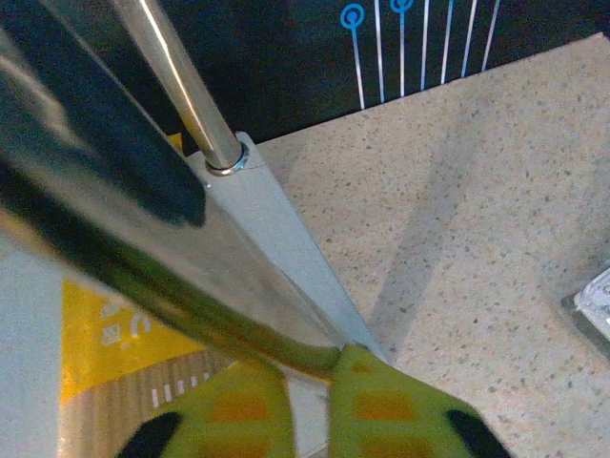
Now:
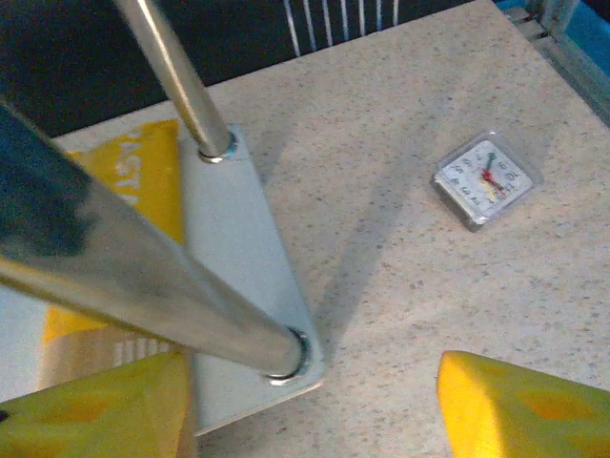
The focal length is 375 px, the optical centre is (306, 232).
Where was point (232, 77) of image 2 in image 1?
[282, 133]
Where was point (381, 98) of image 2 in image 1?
[475, 169]
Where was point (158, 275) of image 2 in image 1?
moved
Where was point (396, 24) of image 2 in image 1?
[483, 69]
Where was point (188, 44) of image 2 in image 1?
[233, 100]
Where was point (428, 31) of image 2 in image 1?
[527, 78]
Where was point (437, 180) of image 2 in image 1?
[578, 307]
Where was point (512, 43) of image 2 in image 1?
out of view
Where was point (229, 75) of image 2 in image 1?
[279, 131]
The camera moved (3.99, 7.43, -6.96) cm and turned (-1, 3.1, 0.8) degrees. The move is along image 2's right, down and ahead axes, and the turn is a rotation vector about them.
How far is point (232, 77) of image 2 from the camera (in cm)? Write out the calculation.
Same point in image 1: (282, 133)
Lens distortion: small
Corrected for the turn = (282, 133) rotated by (1, -3.1, -0.8) degrees = (260, 126)
Parallax in y = 126 - 77 = 49 px
Pixels from centre = 126 - 232 = -106 px
Depth = (focal length * move down - pixels from centre * move ahead) / parallax = (375 * 7.43 - (-106) * (-6.96)) / 49 = (2786.25 - 737.76) / 49 = 2048.49 / 49 = 41.8 cm
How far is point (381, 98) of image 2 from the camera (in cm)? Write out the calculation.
Same point in image 1: (475, 169)
Lens distortion: small
Corrected for the turn = (475, 169) rotated by (1, -3.1, -0.8) degrees = (451, 162)
Parallax in x = 451 - 381 = 70 px
Pixels from centre = 451 - 306 = 145 px
Depth = (focal length * move right - pixels from centre * move ahead) / parallax = (375 * 3.99 - 145 * (-6.96)) / 70 = (1496.25 - (-1009.2)) / 70 = 2505.45 / 70 = 35.8 cm
